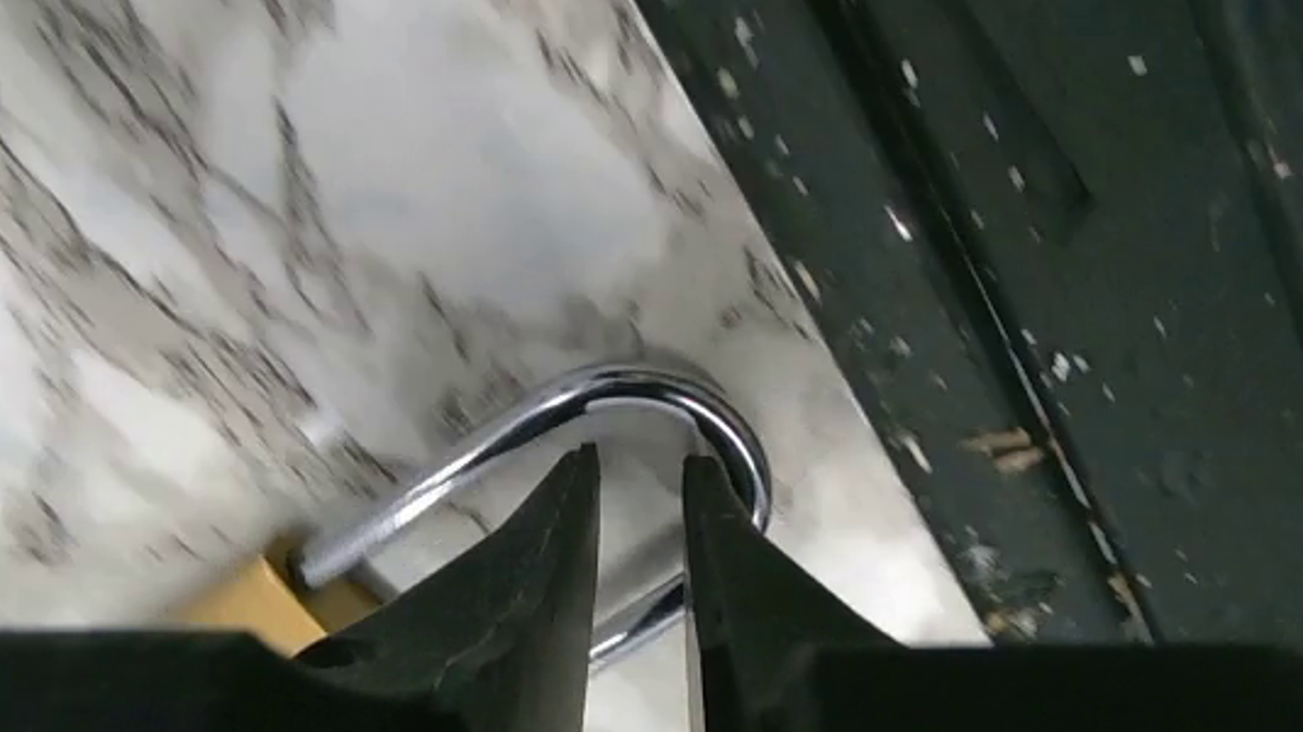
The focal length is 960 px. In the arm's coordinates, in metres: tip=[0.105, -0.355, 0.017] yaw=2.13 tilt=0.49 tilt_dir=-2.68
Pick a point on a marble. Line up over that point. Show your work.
Marble: pixel (303, 147)
Where the gripper would land: (641, 469)
Offset right in the image ≈ -0.045 m
Offset up in the image ≈ 0.052 m
Image right, in the arm's axes = (cos(yaw), sin(yaw)) = (cos(2.13), sin(2.13)) = (-0.531, 0.848)
Image up, in the arm's axes = (-sin(yaw), cos(yaw)) = (-0.848, -0.531)
Move = offset right × image right + offset up × image up = -0.045 × (-0.531, 0.848) + 0.052 × (-0.848, -0.531) = (-0.020, -0.066) m
Target = tip + move = (0.105, -0.355) + (-0.020, -0.066) = (0.085, -0.421) m
Distance to move = √((-0.020)² + (-0.066)²) = 0.069 m
Lined up to begin with (within 0.02 m)? 0.069 ≥ 0.02, so no
